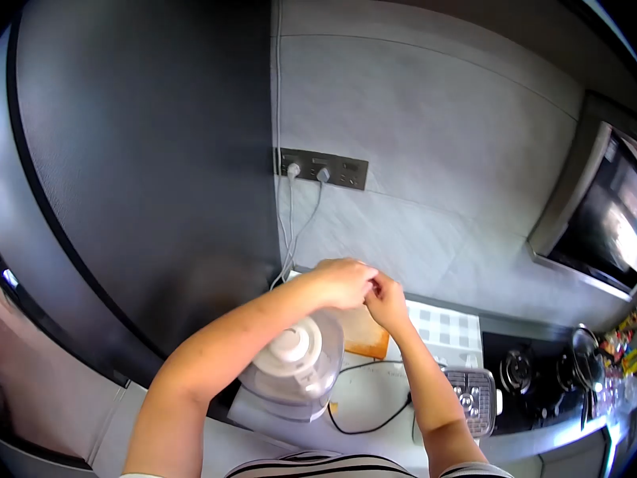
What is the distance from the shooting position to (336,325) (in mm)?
428

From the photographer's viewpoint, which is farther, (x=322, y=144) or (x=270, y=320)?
(x=322, y=144)

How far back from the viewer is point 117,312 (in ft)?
0.81

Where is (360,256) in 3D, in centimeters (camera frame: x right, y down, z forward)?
(14.2, 5.9, 82.0)

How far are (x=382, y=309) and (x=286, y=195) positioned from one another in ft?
1.50

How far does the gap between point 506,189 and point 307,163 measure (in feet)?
1.80

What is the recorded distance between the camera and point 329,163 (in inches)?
24.71

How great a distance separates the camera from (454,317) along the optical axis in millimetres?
819

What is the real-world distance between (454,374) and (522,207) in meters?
0.52

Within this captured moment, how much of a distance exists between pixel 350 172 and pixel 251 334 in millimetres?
492

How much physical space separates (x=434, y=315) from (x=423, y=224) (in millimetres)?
394

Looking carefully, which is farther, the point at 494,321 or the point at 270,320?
the point at 494,321

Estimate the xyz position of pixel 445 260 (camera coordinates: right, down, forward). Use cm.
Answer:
(41.4, 6.5, 72.2)

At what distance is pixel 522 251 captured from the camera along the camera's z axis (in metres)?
0.59

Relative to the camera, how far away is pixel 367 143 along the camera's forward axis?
0.56 meters

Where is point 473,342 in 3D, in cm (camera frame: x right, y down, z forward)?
(59.1, 38.4, 73.2)

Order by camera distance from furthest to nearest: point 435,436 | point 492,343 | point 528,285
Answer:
point 492,343
point 528,285
point 435,436

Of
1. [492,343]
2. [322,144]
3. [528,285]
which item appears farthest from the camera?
[492,343]

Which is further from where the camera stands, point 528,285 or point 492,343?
point 492,343

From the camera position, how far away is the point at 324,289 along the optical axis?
0.30 m

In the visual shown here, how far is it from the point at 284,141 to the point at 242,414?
78.1 centimetres

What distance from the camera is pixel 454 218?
2.050 ft

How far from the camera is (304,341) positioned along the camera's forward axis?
1.182 feet
